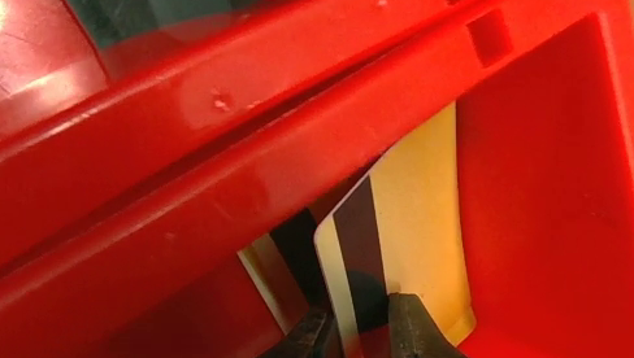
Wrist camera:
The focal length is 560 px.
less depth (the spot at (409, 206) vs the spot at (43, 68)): the spot at (43, 68)
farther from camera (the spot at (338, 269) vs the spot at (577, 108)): the spot at (338, 269)
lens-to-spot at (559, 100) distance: 107 millimetres
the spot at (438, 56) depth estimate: 76 millimetres
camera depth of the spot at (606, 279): 122 millimetres
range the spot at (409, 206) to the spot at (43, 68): 91 millimetres
